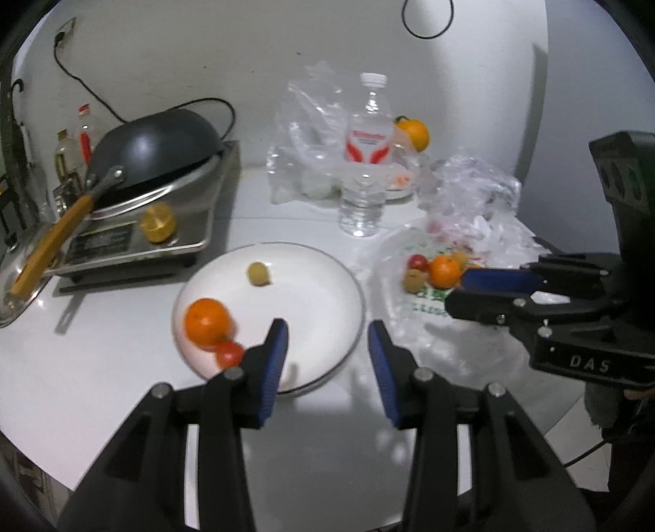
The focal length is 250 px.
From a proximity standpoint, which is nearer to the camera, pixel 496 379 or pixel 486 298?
pixel 486 298

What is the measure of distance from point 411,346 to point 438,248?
164 mm

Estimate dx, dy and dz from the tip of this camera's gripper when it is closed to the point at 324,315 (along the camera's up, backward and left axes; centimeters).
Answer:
(-1.4, -10.8, 0.1)

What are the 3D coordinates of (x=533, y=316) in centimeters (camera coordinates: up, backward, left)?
(-2.4, -8.4, -9.5)

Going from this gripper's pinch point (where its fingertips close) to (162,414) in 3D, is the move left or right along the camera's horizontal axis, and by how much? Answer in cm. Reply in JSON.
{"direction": "left", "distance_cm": 4.9}

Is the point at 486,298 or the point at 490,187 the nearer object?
the point at 486,298

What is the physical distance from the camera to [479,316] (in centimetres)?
11.8

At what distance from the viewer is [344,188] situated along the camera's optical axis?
326mm

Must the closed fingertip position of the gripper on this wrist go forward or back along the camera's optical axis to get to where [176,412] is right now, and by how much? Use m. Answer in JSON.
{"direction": "back", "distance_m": 0.071}

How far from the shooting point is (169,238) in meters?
0.23

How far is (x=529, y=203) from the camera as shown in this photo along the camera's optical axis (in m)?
0.53

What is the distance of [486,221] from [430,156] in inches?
17.12

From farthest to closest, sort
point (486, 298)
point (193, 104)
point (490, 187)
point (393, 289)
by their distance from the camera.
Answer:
point (193, 104) → point (490, 187) → point (393, 289) → point (486, 298)

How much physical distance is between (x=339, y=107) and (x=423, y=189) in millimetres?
216

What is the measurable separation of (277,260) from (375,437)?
8.09 inches

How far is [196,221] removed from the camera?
0.24 metres

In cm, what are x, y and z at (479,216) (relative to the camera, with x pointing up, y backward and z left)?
(7.1, -32.0, -23.0)

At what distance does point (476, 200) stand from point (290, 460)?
38.2cm

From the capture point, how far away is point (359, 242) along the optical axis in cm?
35.0

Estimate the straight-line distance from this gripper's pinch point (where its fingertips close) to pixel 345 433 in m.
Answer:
0.10

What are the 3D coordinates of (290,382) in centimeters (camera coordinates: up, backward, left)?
(-9.0, -17.6, 2.7)

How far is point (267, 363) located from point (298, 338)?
0.448ft

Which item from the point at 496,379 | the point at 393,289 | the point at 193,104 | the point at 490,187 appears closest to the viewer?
the point at 496,379

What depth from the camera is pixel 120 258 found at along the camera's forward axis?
209 millimetres

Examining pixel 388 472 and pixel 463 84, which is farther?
pixel 463 84

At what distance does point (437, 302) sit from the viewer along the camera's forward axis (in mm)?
264

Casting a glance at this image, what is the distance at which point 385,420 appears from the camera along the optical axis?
16.5 cm
